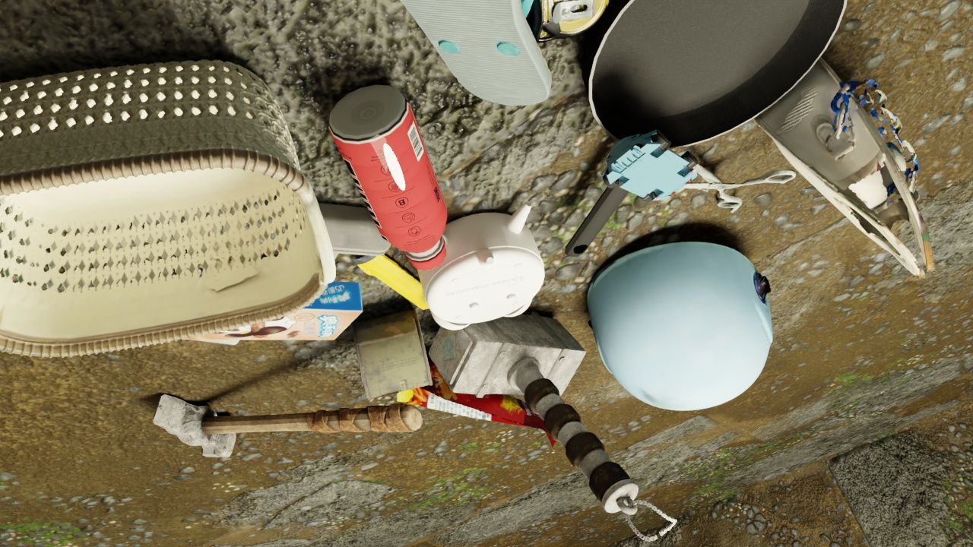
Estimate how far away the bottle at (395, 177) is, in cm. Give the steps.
Edges: (355, 89), (441, 263)
Actual size parallel to the image plane ≈ 15.9 cm
Apparent size = √((441 − 355)² + (263 − 89)²) = 194 px
Focal length ≈ 700 px
Depth = focal length × actual size ÷ apparent size = 700 × 15.9 ÷ 194 = 57.4 cm
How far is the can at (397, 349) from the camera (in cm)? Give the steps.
Edges: (382, 316), (399, 391)
Actual size parallel to the image plane ≈ 8.6 cm
Apparent size = √((399 − 382)² + (391 − 316)²) = 77 px
Depth = focal length × actual size ÷ apparent size = 700 × 8.6 ÷ 77 = 78.2 cm
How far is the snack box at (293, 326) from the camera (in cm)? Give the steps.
Edges: (203, 341), (354, 282)
Actual size parallel to the image plane ≈ 15.5 cm
Apparent size = √((354 − 203)² + (341 − 282)²) = 162 px
Depth = focal length × actual size ÷ apparent size = 700 × 15.5 ÷ 162 = 67.0 cm
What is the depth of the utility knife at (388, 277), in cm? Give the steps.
Edges: (354, 260), (428, 308)
Actual size parallel to the image plane ≈ 9.3 cm
Apparent size = √((428 − 354)² + (308 − 260)²) = 88 px
Depth = focal length × actual size ÷ apparent size = 700 × 9.3 ÷ 88 = 74.0 cm
